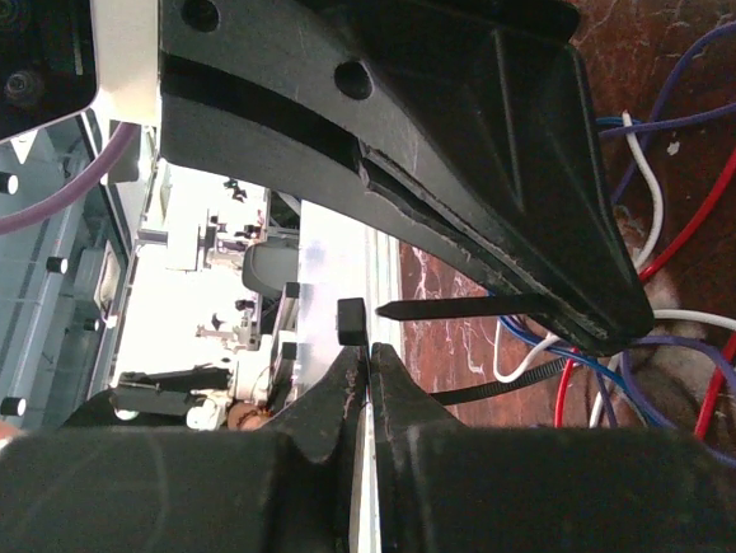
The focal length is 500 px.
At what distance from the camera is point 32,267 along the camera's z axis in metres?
3.81

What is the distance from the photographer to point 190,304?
293.9 cm

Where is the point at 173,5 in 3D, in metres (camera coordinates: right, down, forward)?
(-0.039, -0.054, 0.101)

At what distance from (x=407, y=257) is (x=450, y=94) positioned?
0.21 metres

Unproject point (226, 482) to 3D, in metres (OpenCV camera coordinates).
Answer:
(-0.009, 0.013, 0.031)

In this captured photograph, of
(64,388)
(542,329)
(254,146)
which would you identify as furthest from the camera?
(64,388)

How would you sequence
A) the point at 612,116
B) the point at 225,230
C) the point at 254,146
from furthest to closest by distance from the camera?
the point at 225,230, the point at 612,116, the point at 254,146

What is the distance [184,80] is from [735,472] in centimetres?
14.5

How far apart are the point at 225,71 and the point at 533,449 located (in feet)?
0.34

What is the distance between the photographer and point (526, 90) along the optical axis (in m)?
0.12

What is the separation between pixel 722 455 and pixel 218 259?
10.182ft

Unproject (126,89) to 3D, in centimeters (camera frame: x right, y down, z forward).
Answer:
(-6.6, -5.1, 13.6)

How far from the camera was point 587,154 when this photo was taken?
0.368 ft

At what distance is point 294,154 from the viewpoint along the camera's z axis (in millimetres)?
121

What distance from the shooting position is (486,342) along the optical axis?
20.7cm

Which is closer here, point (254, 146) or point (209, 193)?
point (254, 146)

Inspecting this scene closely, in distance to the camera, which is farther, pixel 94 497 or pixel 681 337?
pixel 681 337

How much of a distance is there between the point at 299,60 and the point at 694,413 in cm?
11.5

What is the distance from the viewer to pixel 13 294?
3.64 m

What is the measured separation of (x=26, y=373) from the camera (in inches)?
140.45

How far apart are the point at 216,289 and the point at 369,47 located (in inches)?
119.41

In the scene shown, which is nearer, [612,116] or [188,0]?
[188,0]

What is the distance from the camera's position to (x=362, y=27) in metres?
0.11
